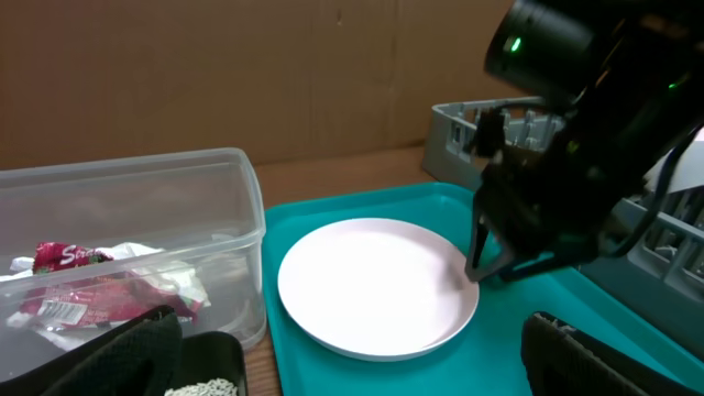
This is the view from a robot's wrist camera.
### Determine the physical width of the white plate.
18 cm

### How far is the white plate from me, looking through this camera?
34 cm

